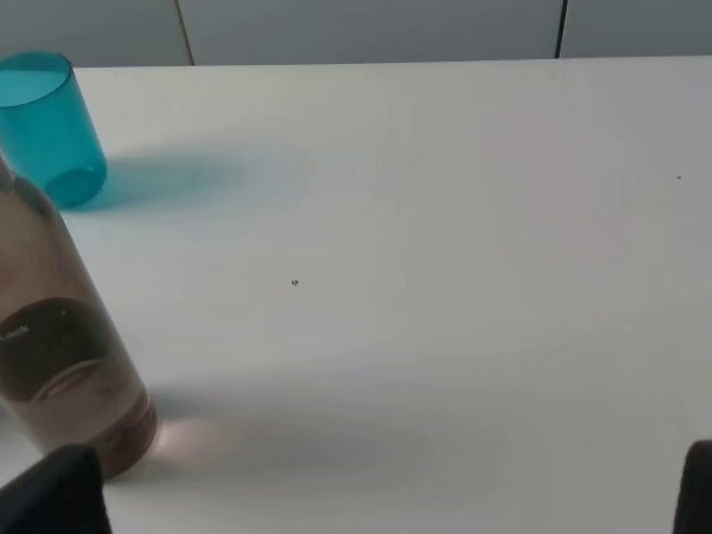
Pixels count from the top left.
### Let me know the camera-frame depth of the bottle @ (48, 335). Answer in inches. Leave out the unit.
12

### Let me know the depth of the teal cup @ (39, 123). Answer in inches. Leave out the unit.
20

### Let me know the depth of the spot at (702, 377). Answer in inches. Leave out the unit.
17

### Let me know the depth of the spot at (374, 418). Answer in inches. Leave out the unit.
16

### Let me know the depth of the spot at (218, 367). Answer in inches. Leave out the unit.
17

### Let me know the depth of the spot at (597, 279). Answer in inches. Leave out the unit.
19

